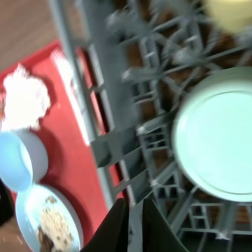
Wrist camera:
In the photo, the mint bowl located at x=241, y=133 is found to the right of the gripper.
Depth-wise, along the approach, the mint bowl located at x=241, y=133 lies in front of the fingers by 3.1 in.
